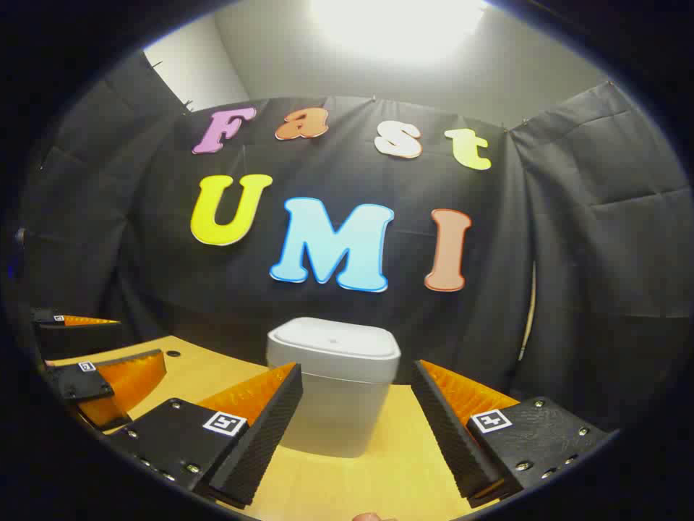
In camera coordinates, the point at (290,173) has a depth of 748 millimeters.
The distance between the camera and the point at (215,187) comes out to 727 millimeters.
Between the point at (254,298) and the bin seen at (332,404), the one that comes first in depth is the bin seen at (332,404).
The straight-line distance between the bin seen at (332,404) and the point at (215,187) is 861 millimeters.
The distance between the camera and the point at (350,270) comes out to 685 millimeters.
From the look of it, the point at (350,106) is 811 millimeters from the camera.
